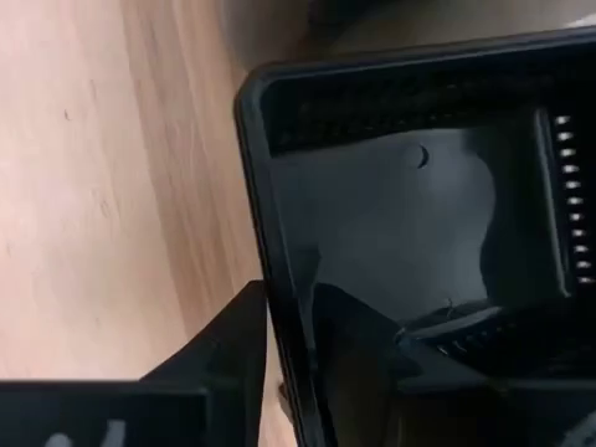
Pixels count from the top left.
> Estimate the camera's range to point (369, 369).
A. 12.2 cm B. 4.3 cm C. 7.2 cm D. 20.6 cm
C
> How far is point (152, 236) from where the picture was taken?
A. 19.0 cm B. 9.9 cm
A
> How far does the camera sit from point (246, 140)?
A. 18.4 cm B. 9.1 cm C. 37.0 cm
B
> distance point (93, 152) and point (383, 404)
A. 30.3 cm B. 9.5 cm C. 17.0 cm
C
> Point (383, 404) is how far from the camera?
A. 6.8 cm B. 13.4 cm
A
